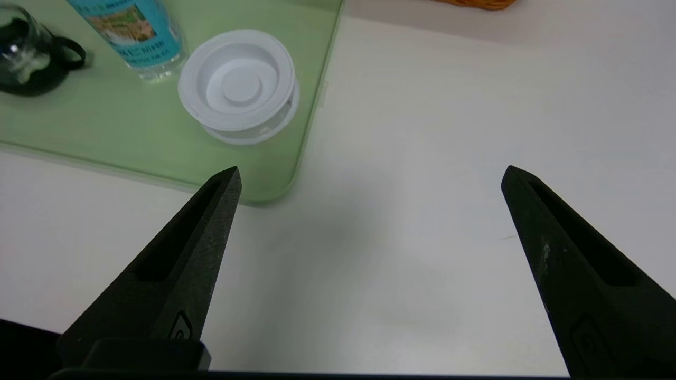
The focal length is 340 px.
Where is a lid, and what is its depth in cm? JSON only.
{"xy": [238, 74], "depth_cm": 32.3}
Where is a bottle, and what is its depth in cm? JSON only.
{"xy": [132, 22], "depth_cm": 27.7}
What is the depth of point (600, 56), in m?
0.352
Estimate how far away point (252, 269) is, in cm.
29.5
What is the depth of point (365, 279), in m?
0.291
